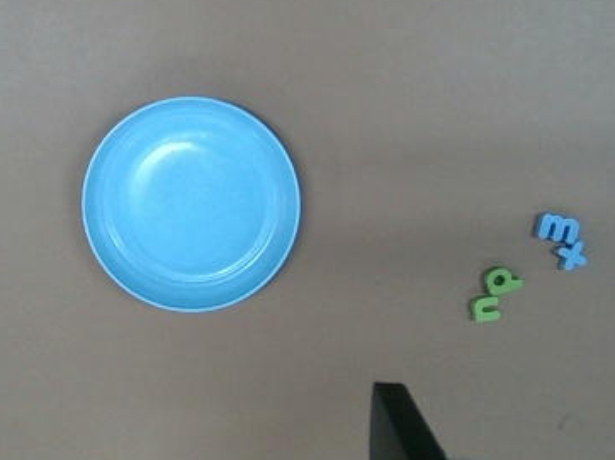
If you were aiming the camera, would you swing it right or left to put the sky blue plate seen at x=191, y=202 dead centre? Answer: left
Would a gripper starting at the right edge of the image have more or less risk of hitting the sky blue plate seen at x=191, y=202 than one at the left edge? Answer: less
